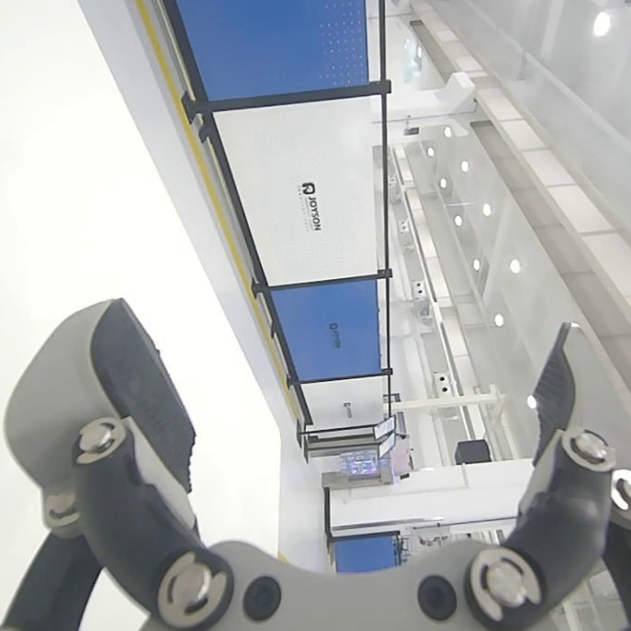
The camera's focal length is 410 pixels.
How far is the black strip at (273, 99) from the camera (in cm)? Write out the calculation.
Real size: about 104.9 cm
Endpoints: (197, 109), (391, 86)
Size in the image = sqrt((391 - 197)^2 + (109 - 86)^2) = 195 px
Depth = focal length * real size / size in the image = 410 * 104.9 / 195 = 220.6 cm
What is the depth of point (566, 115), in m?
6.573
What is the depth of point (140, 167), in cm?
44.6
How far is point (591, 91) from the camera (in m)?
6.068
